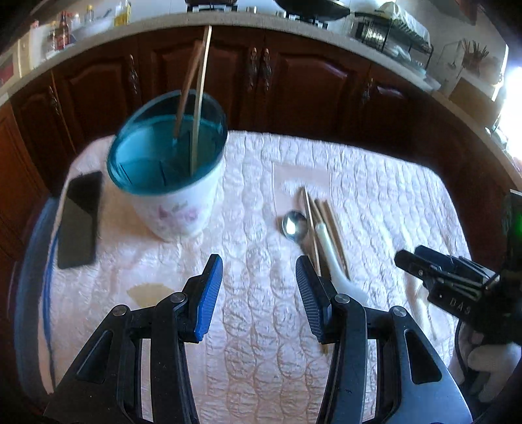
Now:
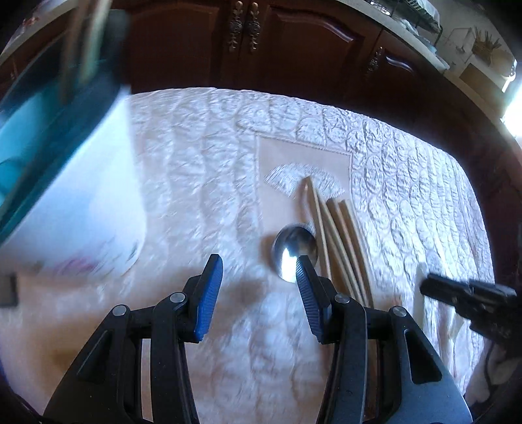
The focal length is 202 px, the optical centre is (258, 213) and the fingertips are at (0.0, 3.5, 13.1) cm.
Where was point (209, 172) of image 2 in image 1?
[246, 183]
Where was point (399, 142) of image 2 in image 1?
[368, 162]
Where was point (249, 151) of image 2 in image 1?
[269, 172]
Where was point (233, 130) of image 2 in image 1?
[259, 160]
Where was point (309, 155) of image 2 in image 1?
[303, 174]
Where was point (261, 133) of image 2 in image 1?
[275, 162]
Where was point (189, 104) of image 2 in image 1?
[233, 143]
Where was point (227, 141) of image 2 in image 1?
[256, 166]
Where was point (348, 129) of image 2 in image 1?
[328, 157]
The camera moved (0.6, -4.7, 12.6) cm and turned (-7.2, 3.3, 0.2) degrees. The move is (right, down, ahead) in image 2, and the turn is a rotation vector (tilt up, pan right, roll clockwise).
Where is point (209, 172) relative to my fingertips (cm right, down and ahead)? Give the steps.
Same point in image 1: (246, 183)
Lens distortion: small
With the camera's turn undone = (246, 183) rotated by (7.2, -3.3, -0.2) degrees = (234, 156)
Disparity in x = 234 − 209 = 25 px
Pixels from centre = 234 − 258 = -24 px
Depth = (focal length × move right − pixels from centre × move ahead) / disparity = (202 × 0.6 − (-24) × 12.6) / 25 = (121.2 − (-302.4)) / 25 = 423.6 / 25 = 16.9 cm
Right of the camera ≈ -4.2 cm
Down from the camera ≈ -3.6 cm
From the fingertips = (right, down, depth) − fingertips = (-4.2, -3.6, 16.9) − (0.0, 3.5, 13.1) = (-4.2, -7.1, 3.8) cm
Between the fingers? no
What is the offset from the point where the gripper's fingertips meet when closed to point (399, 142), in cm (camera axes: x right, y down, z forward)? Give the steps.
Same point in image 1: (368, 162)
Lens distortion: too large to triangulate
Estimated depth ≈ 20.4 cm
Right of the camera ≈ 18.4 cm
Down from the camera ≈ -9.3 cm
From the fingertips = (right, down, depth) − fingertips = (18.4, -9.3, 20.4) − (0.0, 3.5, 13.1) = (18.4, -12.8, 7.3) cm
Between the fingers? no
